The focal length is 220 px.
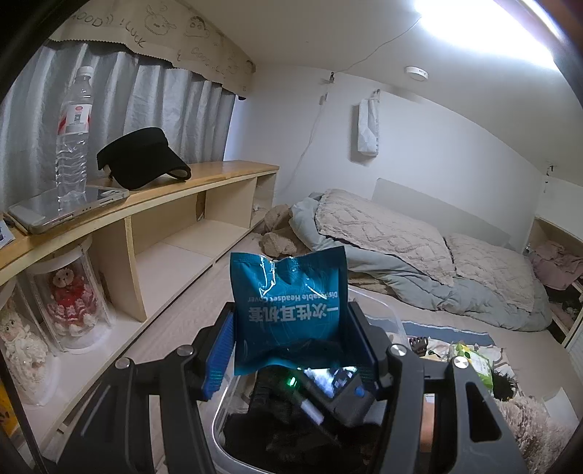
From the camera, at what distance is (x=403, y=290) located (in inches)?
31.95

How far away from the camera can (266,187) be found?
1.290 meters

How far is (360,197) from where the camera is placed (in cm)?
111.2

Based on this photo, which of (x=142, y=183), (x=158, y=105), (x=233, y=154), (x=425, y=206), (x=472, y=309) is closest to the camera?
(x=142, y=183)

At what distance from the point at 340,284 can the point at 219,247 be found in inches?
30.17

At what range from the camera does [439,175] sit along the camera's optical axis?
1053 mm

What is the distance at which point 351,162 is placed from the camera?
1.148 meters

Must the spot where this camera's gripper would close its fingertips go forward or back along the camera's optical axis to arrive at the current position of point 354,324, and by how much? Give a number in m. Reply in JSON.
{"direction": "back", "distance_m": 0.034}

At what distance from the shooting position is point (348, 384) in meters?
0.178

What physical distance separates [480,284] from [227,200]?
129.6 centimetres

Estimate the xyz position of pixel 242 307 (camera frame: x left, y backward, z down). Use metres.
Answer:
(0.024, -0.110, 0.030)

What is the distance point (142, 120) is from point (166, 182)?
1.240 feet

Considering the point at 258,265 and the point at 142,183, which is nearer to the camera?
the point at 258,265

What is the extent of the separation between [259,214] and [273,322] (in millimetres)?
1131

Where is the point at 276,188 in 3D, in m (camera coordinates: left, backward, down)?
(0.077, -1.293, -0.361)

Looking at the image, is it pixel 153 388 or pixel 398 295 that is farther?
pixel 398 295

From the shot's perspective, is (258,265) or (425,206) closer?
(258,265)

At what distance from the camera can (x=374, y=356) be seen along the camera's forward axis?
74mm

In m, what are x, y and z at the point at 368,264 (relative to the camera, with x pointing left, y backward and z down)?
(-0.305, -0.827, 0.059)

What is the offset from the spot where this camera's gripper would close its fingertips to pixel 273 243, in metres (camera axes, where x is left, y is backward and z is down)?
(0.062, -0.758, -0.058)

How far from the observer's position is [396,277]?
2.701 feet

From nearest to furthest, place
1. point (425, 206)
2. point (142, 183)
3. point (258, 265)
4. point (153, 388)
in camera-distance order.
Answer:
point (153, 388) < point (258, 265) < point (142, 183) < point (425, 206)

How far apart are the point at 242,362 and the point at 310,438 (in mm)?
97

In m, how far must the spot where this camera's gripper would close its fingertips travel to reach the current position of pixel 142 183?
0.369

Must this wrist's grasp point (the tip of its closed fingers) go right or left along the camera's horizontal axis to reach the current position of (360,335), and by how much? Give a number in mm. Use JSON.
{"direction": "right", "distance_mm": 31}

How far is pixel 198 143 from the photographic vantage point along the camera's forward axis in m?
0.873

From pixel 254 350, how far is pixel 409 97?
1412mm
